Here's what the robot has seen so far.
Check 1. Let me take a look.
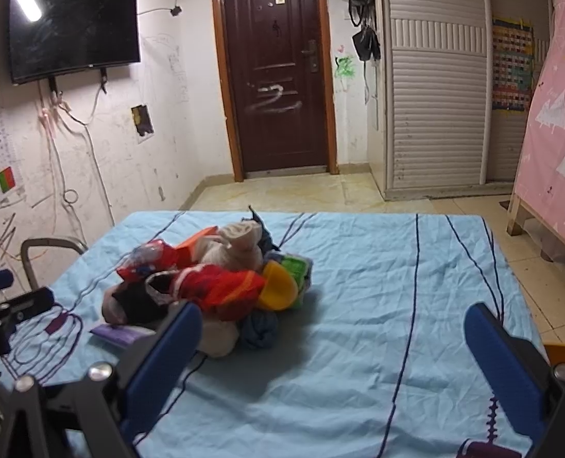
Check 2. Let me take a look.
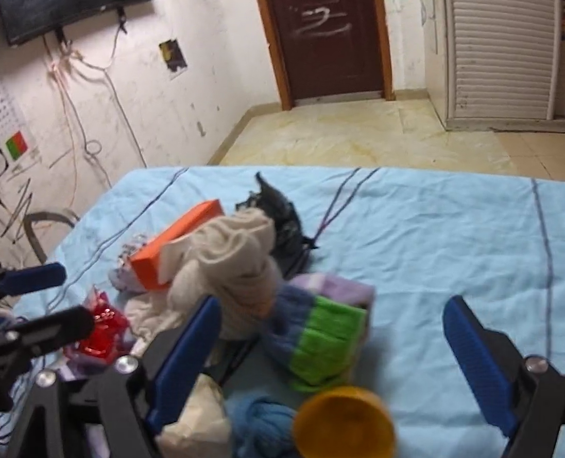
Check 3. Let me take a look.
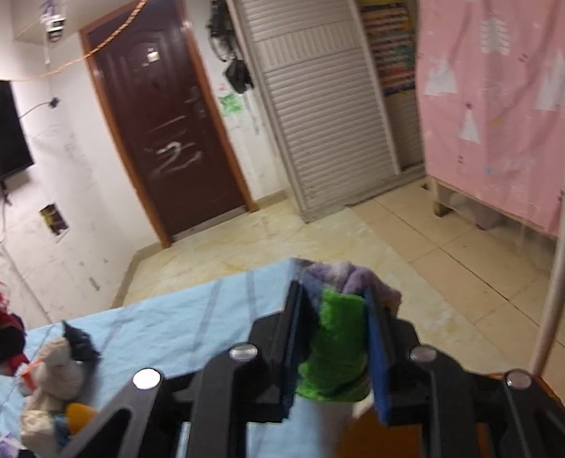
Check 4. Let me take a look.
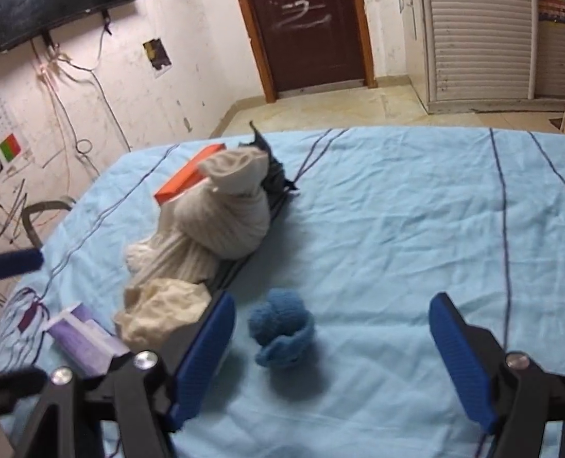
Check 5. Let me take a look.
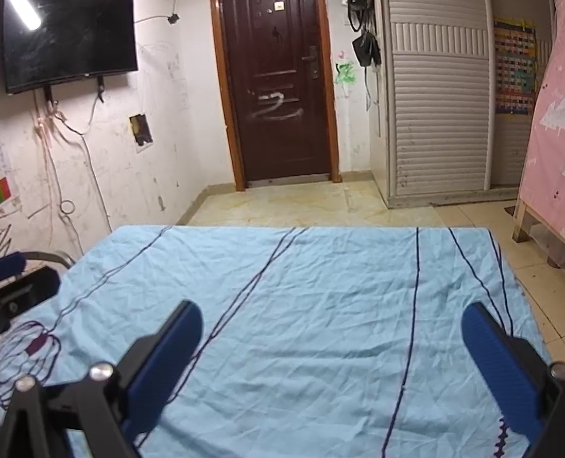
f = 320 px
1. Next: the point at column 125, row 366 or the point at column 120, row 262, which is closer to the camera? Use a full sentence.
Of the point at column 125, row 366 and the point at column 120, row 262, the shallower in depth is the point at column 125, row 366.
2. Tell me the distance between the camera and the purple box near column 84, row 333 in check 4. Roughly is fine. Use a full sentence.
Looking through the camera, the purple box near column 84, row 333 in check 4 is about 0.2 metres away.
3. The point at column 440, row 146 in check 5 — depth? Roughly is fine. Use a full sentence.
Along the camera's viewing axis, the point at column 440, row 146 in check 5 is 1.8 metres out.
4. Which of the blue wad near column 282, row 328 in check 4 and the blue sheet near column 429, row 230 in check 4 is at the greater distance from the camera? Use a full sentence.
Comparing the blue wad near column 282, row 328 in check 4 with the blue sheet near column 429, row 230 in check 4, the object at greater depth is the blue sheet.
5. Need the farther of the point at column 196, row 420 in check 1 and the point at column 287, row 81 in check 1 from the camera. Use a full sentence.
From the camera's viewpoint, the farther of the point at column 196, row 420 in check 1 and the point at column 287, row 81 in check 1 is the point at column 287, row 81 in check 1.
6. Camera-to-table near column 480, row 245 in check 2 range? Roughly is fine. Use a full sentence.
The image puts the table near column 480, row 245 in check 2 at a depth of 0.2 metres.
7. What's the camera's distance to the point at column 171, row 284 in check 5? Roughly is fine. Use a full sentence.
As far as I can tell, the point at column 171, row 284 in check 5 is 0.4 metres from the camera.
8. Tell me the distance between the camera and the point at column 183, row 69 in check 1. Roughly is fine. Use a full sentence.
The distance from the camera to the point at column 183, row 69 in check 1 is 2.3 metres.
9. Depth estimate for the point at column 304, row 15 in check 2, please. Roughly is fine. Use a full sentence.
The point at column 304, row 15 in check 2 is at a depth of 2.0 metres.
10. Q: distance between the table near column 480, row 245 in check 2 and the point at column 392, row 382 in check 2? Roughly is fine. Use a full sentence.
The direct distance between the table near column 480, row 245 in check 2 and the point at column 392, row 382 in check 2 works out to 0.1 metres.
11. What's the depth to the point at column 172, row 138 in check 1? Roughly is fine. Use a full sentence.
Seen from the camera, the point at column 172, row 138 in check 1 lies at a depth of 2.2 metres.
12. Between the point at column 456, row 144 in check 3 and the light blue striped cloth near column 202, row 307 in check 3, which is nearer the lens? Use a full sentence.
From the camera's viewpoint, the closer of the light blue striped cloth near column 202, row 307 in check 3 and the point at column 456, row 144 in check 3 is the light blue striped cloth near column 202, row 307 in check 3.
